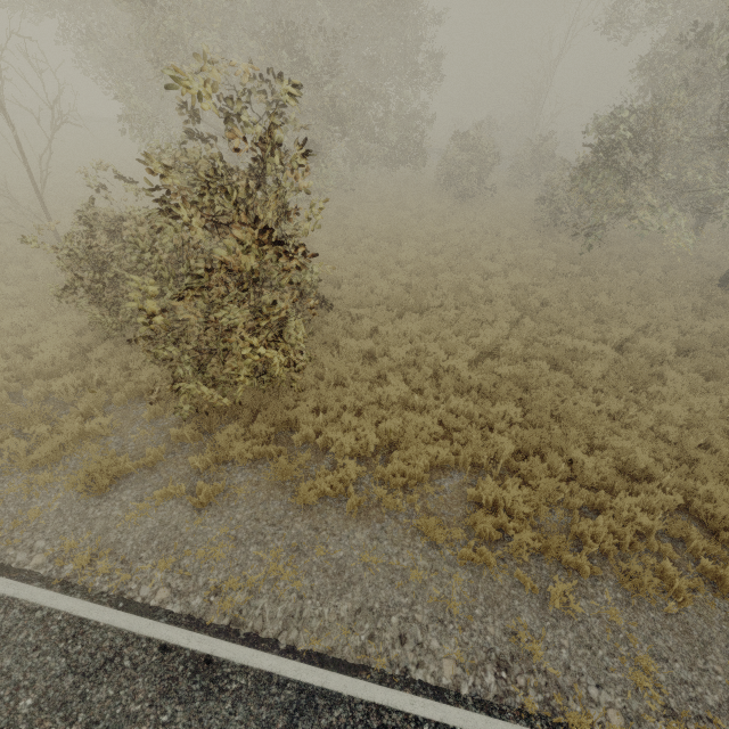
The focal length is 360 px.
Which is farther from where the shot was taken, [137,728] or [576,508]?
[576,508]

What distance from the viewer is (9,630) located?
4.55 meters

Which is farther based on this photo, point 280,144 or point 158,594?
point 158,594

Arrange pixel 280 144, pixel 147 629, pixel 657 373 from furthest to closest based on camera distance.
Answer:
pixel 657 373, pixel 147 629, pixel 280 144

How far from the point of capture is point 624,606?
17.6 ft

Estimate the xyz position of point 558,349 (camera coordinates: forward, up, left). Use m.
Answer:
(10.04, 0.42, -5.35)

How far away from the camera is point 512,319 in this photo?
11.7 m

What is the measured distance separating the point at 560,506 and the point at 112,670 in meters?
6.98

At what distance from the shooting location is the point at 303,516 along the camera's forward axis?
20.1ft

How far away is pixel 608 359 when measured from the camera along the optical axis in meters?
9.52

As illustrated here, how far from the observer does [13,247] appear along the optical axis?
522 inches

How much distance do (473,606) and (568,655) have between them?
4.24 ft

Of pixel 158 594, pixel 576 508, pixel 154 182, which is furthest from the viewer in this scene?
pixel 154 182

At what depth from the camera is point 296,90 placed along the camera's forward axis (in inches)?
143

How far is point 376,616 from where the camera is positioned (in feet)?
16.6

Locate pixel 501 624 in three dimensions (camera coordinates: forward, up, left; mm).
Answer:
(5094, -3637, -1918)

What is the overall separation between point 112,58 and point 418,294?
15458 millimetres

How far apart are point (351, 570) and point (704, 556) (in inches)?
231

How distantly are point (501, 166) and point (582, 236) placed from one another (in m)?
16.1

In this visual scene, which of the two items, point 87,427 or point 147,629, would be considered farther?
point 87,427

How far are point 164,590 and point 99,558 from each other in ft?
3.93

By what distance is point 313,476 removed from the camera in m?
6.73

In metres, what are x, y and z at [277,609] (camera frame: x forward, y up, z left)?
(5.04, -3.40, 1.21)
